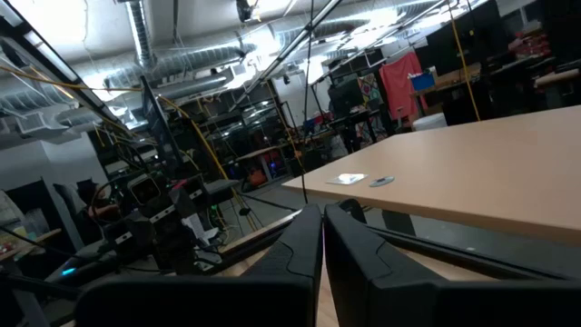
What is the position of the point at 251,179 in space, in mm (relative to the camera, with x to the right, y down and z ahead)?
(-777, 269, 5486)

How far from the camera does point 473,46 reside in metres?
2.415

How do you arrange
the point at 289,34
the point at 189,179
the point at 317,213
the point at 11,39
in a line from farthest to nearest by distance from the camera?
1. the point at 289,34
2. the point at 11,39
3. the point at 189,179
4. the point at 317,213

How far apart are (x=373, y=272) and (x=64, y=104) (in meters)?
5.217

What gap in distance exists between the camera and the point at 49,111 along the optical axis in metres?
4.063

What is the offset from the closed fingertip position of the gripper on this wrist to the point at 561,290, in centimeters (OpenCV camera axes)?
(2.2, -0.3, -7.4)

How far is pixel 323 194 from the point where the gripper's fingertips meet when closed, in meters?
0.884

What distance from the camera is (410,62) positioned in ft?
11.492

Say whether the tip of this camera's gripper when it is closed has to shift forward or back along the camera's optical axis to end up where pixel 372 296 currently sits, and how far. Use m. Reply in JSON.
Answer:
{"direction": "back", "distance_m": 0.048}

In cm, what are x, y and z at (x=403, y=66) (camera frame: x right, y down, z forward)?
(134.8, -119.5, 357.6)

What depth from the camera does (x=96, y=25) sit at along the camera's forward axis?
330.0 centimetres

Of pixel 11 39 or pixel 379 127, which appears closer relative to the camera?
pixel 11 39

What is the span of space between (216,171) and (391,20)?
16.341ft

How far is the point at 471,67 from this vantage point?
8.223ft

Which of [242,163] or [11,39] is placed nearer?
[11,39]

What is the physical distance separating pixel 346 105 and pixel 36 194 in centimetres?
422.5

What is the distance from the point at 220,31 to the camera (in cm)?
464.4

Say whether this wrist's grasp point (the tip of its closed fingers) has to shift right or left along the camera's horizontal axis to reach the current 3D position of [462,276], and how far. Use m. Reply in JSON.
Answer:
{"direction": "right", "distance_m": 0.219}

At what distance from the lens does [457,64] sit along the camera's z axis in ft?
8.403

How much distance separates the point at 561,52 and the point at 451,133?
2346mm

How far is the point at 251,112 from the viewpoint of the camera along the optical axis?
5.725 meters

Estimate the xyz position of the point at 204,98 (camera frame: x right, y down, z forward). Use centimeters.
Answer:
(-169.3, -127.4, 565.3)

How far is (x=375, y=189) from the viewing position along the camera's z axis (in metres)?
0.799

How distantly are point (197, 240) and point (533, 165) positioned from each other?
75.9 cm

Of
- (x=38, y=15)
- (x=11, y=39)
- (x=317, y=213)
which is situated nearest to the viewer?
(x=317, y=213)

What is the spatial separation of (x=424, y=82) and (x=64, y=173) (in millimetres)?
5044

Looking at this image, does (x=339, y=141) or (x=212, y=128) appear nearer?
(x=339, y=141)
